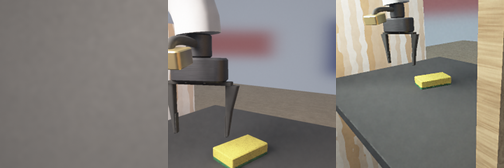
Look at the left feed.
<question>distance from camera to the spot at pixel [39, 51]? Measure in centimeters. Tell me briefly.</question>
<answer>From the viewpoint of this photo, the spot at pixel [39, 51] is 22.5 centimeters away.</answer>
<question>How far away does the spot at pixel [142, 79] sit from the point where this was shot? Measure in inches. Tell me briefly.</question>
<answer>The camera is separated from the spot at pixel [142, 79] by 8.7 inches.</answer>
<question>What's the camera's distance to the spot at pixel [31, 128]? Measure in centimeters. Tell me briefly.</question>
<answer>Looking through the camera, the spot at pixel [31, 128] is about 22.9 centimeters away.</answer>
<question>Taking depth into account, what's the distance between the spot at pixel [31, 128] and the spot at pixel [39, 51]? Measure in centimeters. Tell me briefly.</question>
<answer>From the spot at pixel [31, 128] to the spot at pixel [39, 51] it is 6.3 centimeters.</answer>
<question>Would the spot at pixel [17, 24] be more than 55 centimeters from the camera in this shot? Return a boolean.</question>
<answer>false</answer>
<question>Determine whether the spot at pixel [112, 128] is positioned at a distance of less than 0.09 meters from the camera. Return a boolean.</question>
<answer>false</answer>
